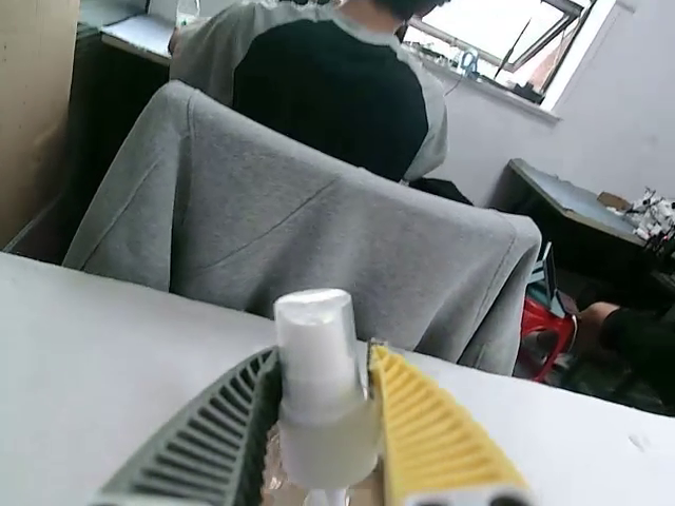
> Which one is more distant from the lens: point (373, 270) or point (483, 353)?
point (483, 353)
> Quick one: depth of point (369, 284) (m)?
0.523 meters from the camera.
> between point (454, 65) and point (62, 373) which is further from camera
Probably point (454, 65).
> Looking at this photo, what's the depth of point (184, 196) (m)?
0.479 meters.
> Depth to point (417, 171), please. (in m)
Roughly 0.832 meters from the viewpoint.
